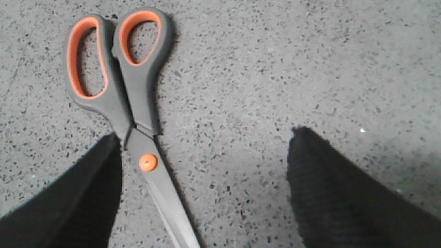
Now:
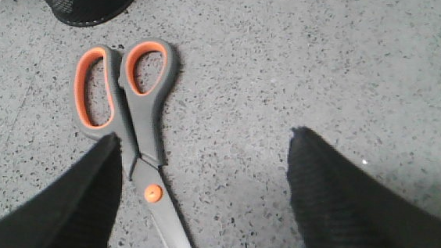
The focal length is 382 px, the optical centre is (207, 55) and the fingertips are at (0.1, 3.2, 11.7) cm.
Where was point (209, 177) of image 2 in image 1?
[205, 146]
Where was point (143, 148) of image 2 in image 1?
[138, 117]
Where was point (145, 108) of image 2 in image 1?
[140, 78]
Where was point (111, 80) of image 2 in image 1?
[104, 51]
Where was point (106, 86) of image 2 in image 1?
[100, 56]
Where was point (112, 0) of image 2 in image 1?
out of view
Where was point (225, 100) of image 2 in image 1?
[221, 70]
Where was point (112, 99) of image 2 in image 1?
[106, 70]
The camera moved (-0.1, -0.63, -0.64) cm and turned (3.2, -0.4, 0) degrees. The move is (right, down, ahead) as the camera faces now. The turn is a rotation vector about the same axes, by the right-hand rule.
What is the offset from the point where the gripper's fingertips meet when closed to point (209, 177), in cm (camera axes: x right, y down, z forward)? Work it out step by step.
Match in image 1: (205, 146)
Lens distortion: small
Corrected for the turn = (205, 146) rotated by (-3.2, 0.4, 0) degrees = (208, 169)
Parallax in y = 169 - 177 = -8 px, too small to triangulate
Estimated depth ≈ 22.7 cm
Right of the camera = (x - centre x) * depth / focal length = (209 - 207) * 22.7 / 382 = 0.1 cm
Down from the camera = (y - centre y) * depth / focal length = (177 - 55) * 22.7 / 382 = 7.2 cm
From the fingertips = (right, down, depth) - fingertips = (0.1, 7.2, 22.7) - (0.1, 3.2, 11.7) = (0.0, 4.0, 11.0) cm
Would the fingertips close on that exact spot? no
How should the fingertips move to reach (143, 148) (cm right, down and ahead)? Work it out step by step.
Match in image 1: (138, 117)
Lens distortion: small
Corrected for the turn = (138, 117) rotated by (-3.2, 0.4, 0) degrees = (140, 139)
Parallax in y = 139 - 148 = -9 px, too small to triangulate
Estimated depth ≈ 23.7 cm
Right of the camera = (x - centre x) * depth / focal length = (143 - 207) * 23.7 / 382 = -4.0 cm
Down from the camera = (y - centre y) * depth / focal length = (148 - 55) * 23.7 / 382 = 5.8 cm
From the fingertips = (right, down, depth) - fingertips = (-4.0, 5.8, 23.7) - (0.1, 3.2, 11.7) = (-4.1, 2.6, 12.0) cm
Would the fingertips close on that exact spot? no
